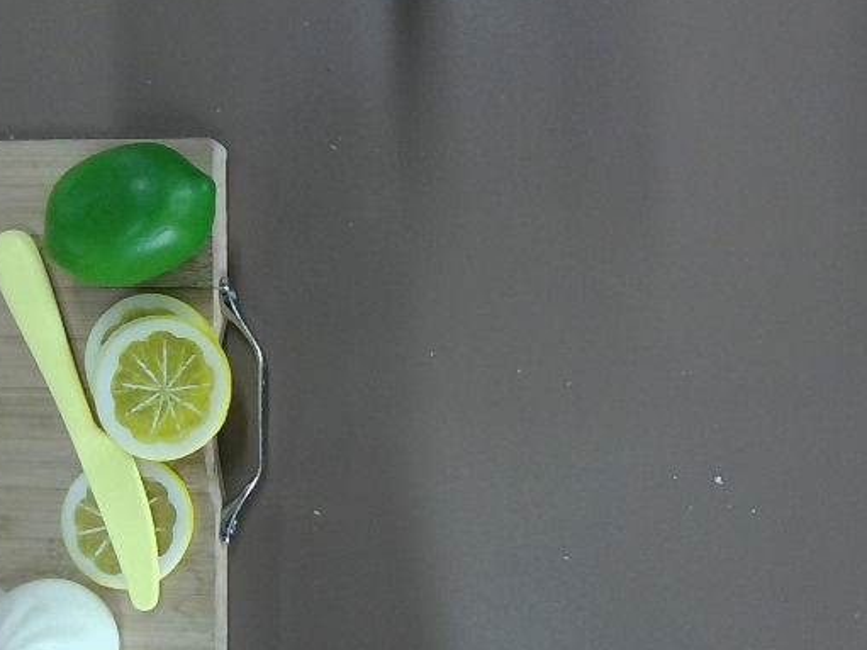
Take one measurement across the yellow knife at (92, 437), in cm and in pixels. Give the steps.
Physical span ≈ 16.9 cm
Endpoints: (6, 231), (158, 592)
Apparent span = √((158 - 6)² + (592 - 231)²) = 392 px
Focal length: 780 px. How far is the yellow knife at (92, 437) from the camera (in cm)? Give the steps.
Distance = focal length · physical span / apparent span = 780 · 16.9 / 392 = 33.6 cm
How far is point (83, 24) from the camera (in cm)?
35.7
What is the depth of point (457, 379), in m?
0.35
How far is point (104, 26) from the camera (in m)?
0.36
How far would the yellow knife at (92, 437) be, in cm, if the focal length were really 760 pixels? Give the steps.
Distance = focal length · physical span / apparent span = 760 · 16.9 / 392 = 32.8 cm
